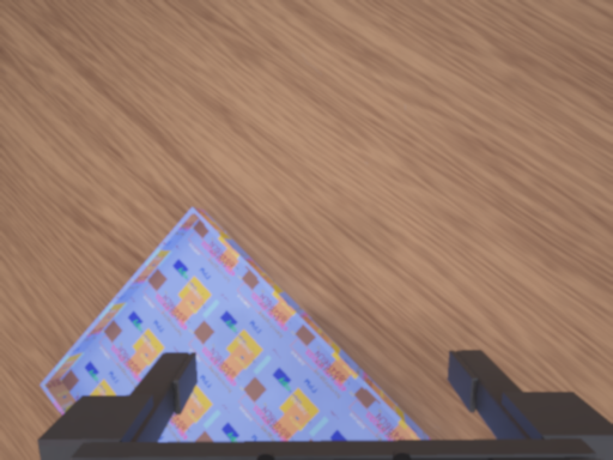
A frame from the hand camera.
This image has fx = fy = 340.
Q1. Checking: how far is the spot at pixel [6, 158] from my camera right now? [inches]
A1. 12.0 inches.

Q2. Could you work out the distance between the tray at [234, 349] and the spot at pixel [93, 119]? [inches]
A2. 8.8 inches.

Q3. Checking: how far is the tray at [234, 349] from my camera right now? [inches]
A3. 9.6 inches.

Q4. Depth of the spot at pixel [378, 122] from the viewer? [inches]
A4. 9.3 inches.

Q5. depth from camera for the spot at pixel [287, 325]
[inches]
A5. 9.3 inches.

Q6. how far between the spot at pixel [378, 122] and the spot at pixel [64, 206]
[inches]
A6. 10.4 inches.

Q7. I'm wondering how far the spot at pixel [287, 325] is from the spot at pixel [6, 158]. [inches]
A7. 11.5 inches.

